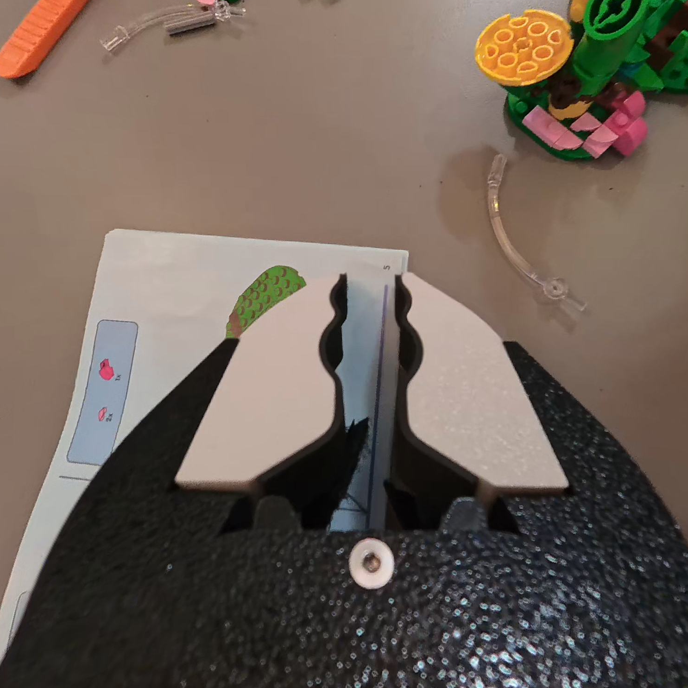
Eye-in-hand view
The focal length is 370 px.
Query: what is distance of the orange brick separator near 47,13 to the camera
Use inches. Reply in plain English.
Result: From the viewpoint of this photo, the orange brick separator near 47,13 is 6.6in away.
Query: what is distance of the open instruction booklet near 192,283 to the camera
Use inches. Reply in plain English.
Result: From the viewpoint of this photo, the open instruction booklet near 192,283 is 6.1in away.
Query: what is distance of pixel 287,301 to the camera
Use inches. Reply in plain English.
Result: From the viewpoint of this photo, pixel 287,301 is 4.3in away.
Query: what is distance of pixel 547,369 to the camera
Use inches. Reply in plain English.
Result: From the viewpoint of this photo, pixel 547,369 is 5.4in away.
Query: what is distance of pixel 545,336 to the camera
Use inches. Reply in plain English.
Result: From the viewpoint of this photo, pixel 545,336 is 5.4in away.
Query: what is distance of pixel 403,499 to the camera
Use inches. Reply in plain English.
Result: From the viewpoint of this photo, pixel 403,499 is 5.5in away.
